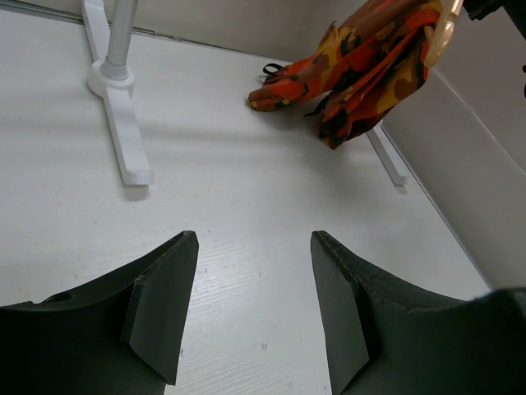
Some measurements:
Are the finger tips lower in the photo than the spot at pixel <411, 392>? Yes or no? No.
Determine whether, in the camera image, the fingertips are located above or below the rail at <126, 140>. Below.
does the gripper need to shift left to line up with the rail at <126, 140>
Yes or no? yes
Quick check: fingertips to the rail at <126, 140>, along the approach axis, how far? Approx. 0.225 metres.
